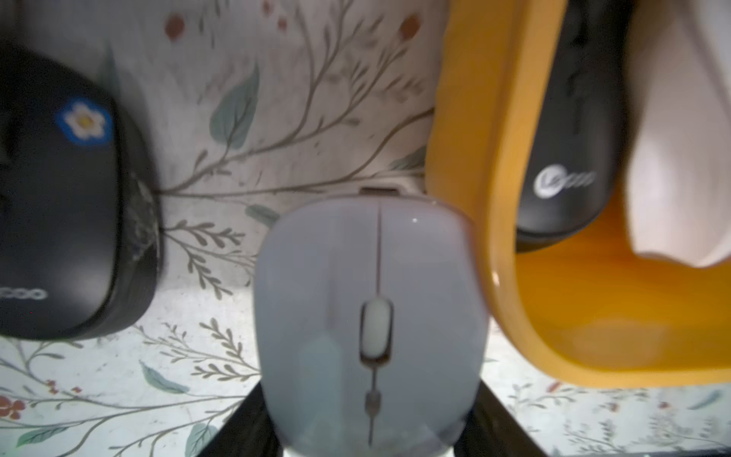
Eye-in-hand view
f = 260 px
- Please identify which of the flower sticker near (85,122) and the spot at pixel (117,357) is nearest the camera.
- the flower sticker near (85,122)
- Is the spot at pixel (142,197) in front of the spot at pixel (612,27), as seen from the camera?
- no
- From this vantage point, how far off is the spot at pixel (292,50)?
- Estimated at 0.093m.
- How far is the spot at pixel (178,303) from where the picture was taken?
- Maybe 0.121m.
- Camera-to-spot at pixel (101,48) range?
- It's roughly 0.087m from the lens.
- Please tell me the depth of the spot at pixel (292,139) as seen from the camera.
- 0.103m, roughly.
- How far would I have to move to get from the spot at pixel (101,48) to the spot at pixel (117,357) in a straight line?
- 0.128m
